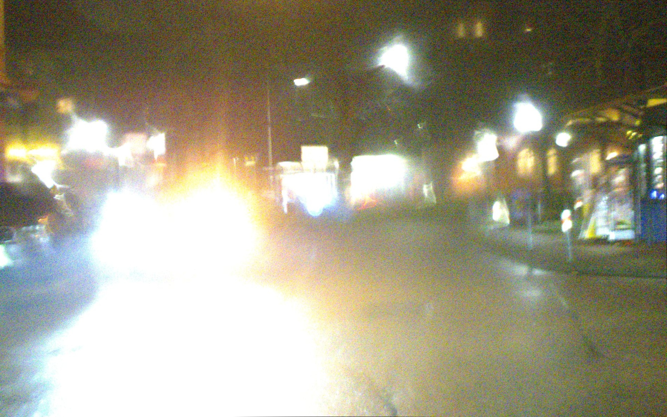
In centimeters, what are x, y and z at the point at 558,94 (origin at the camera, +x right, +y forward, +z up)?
(620, 3250, 298)

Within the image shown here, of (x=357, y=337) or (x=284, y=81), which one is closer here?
(x=357, y=337)

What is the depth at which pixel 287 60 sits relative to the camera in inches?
1930

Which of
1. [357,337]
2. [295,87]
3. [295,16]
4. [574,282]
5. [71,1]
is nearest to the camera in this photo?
[357,337]

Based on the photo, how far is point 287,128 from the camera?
46721 millimetres

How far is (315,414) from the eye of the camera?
773 cm

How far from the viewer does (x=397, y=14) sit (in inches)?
1849

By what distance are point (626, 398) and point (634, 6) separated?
25.0 meters

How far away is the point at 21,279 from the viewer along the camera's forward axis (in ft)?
64.6

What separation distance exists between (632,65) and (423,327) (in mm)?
18817

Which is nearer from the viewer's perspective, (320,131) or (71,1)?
(71,1)

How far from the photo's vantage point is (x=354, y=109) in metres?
46.6

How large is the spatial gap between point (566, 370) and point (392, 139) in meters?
37.5

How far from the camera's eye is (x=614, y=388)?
8.59 meters

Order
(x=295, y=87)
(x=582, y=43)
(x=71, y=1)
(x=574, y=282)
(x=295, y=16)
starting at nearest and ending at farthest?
(x=574, y=282) < (x=582, y=43) < (x=71, y=1) < (x=295, y=87) < (x=295, y=16)

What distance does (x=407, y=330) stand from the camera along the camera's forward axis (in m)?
11.7

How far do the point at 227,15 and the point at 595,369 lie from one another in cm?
4094

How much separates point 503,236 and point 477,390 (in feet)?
71.3

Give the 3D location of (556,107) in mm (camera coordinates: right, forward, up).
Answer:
(7019, 37168, 3011)

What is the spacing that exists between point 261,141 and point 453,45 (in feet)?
28.2

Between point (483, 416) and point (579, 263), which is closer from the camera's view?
point (483, 416)

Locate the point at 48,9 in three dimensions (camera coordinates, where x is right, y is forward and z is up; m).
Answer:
(-9.37, 39.39, 6.42)

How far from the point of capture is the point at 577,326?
11957mm
